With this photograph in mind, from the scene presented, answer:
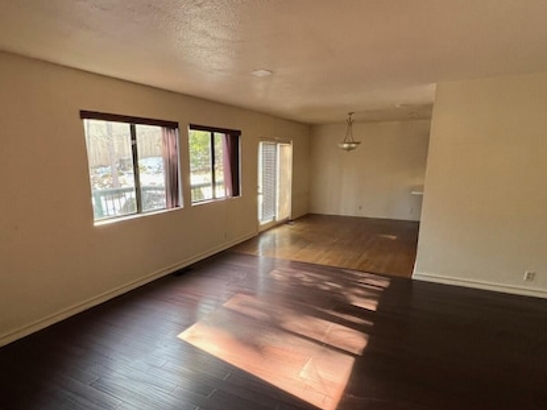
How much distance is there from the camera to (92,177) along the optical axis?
3.59 m

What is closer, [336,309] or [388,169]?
[336,309]

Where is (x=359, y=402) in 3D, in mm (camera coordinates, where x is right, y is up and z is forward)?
(554, -1301, 2126)

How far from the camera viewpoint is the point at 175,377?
229cm

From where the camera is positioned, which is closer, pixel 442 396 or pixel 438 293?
pixel 442 396

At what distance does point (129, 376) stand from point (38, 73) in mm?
2688

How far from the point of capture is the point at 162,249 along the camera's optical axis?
4445 mm

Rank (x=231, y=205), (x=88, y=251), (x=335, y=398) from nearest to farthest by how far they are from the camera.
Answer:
(x=335, y=398)
(x=88, y=251)
(x=231, y=205)

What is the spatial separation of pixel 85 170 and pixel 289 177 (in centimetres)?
556

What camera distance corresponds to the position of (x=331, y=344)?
2.82 meters

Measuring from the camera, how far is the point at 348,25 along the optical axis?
2379mm

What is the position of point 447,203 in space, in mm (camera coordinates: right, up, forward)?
(2107, -20, 4333)

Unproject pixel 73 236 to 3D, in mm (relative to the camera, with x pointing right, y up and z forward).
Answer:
(-2040, -333, 3261)

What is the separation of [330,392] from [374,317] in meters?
1.33

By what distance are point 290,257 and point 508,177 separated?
9.73ft

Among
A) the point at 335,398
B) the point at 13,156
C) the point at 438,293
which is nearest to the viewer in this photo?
the point at 335,398

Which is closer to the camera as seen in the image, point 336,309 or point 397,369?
point 397,369

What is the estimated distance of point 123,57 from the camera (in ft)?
9.60

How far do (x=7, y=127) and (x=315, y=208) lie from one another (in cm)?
781

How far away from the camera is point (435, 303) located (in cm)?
376

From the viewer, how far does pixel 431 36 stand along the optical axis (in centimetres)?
263

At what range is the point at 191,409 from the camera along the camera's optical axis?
199cm

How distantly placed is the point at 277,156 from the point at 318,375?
616cm
